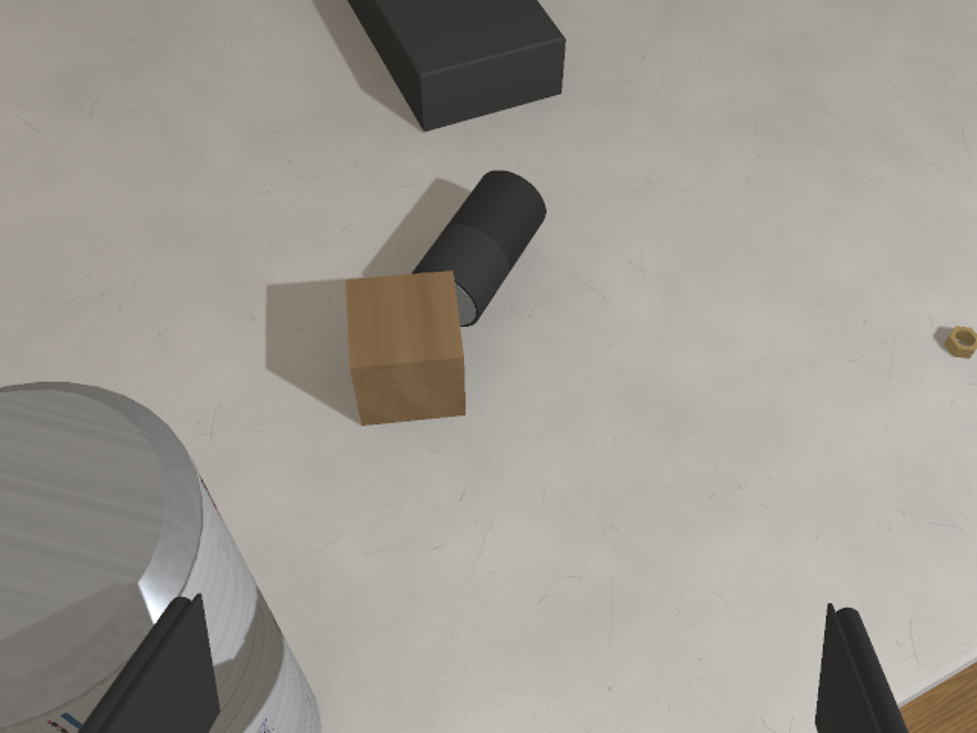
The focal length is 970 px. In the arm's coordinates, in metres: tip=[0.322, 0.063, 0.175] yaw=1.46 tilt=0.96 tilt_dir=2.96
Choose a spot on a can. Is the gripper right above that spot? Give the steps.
Can: pixel (78, 565)
Where the gripper would land if it went straight down: below the picture
Gap right in the picture ≈ -0.059 m
Gap up in the picture ≈ 0.013 m
Picture right, in the arm's axes = (cos(yaw), sin(yaw)) = (cos(1.46), sin(1.46)) = (0.111, 0.994)
Picture up, in the arm's axes = (-sin(yaw), cos(yaw)) = (-0.994, 0.111)
Move = gap right × picture right + gap up × picture up = -0.059 × (0.111, 0.994) + 0.013 × (-0.994, 0.111) = (-0.019, -0.057) m
Goal = tip + move = (0.322, 0.063) + (-0.019, -0.057) = (0.303, 0.006) m
Length of the move = √((-0.019)² + (-0.057)²) = 0.060 m
Lined up (within 0.02 m)? 0.060 ≥ 0.02, so no
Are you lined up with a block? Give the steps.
Block: pixel (405, 347)
Where the gripper would land if it went straight down: below the picture
Gap right in the picture ≈ -0.035 m
Gap up in the picture ≈ 0.121 m
Picture right, in the arm's axes = (cos(yaw), sin(yaw)) = (cos(1.46), sin(1.46)) = (0.111, 0.994)
Picture up, in the arm's axes = (-sin(yaw), cos(yaw)) = (-0.994, 0.111)
Move = gap right × picture right + gap up × picture up = -0.035 × (0.111, 0.994) + 0.121 × (-0.994, 0.111) = (-0.124, -0.021) m
Goal = tip + move = (0.322, 0.063) + (-0.124, -0.021) = (0.198, 0.042) m
Length of the move = √((-0.124)² + (-0.021)²) = 0.126 m
Lined up (within 0.02 m)? 0.126 ≥ 0.02, so no
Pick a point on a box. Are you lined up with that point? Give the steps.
Box: pixel (464, 54)
Where the gripper would land if it went straight down: below the picture
Gap right in the picture ≈ -0.029 m
Gap up in the picture ≈ 0.256 m
Picture right, in the arm's axes = (cos(yaw), sin(yaw)) = (cos(1.46), sin(1.46)) = (0.111, 0.994)
Picture up, in the arm's axes = (-sin(yaw), cos(yaw)) = (-0.994, 0.111)
Move = gap right × picture right + gap up × picture up = -0.029 × (0.111, 0.994) + 0.256 × (-0.994, 0.111) = (-0.258, 0.000) m
Goal = tip + move = (0.322, 0.063) + (-0.258, 0.000) = (0.064, 0.063) m
Length of the move = √((-0.258)² + 0.000²) = 0.258 m
Lined up (within 0.02 m)? 0.258 ≥ 0.02, so no
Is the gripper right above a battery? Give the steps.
Battery: pixel (486, 240)
Where the gripper would land if it went straight down: below the picture
Gap right in the picture ≈ -0.015 m
Gap up in the picture ≈ 0.169 m
Picture right, in the arm's axes = (cos(yaw), sin(yaw)) = (cos(1.46), sin(1.46)) = (0.111, 0.994)
Picture up, in the arm's axes = (-sin(yaw), cos(yaw)) = (-0.994, 0.111)
Move = gap right × picture right + gap up × picture up = -0.015 × (0.111, 0.994) + 0.169 × (-0.994, 0.111) = (-0.170, 0.004) m
Goal = tip + move = (0.322, 0.063) + (-0.170, 0.004) = (0.152, 0.067) m
Length of the move = √((-0.170)² + 0.004²) = 0.170 m
Lined up (within 0.02 m)? 0.170 ≥ 0.02, so no
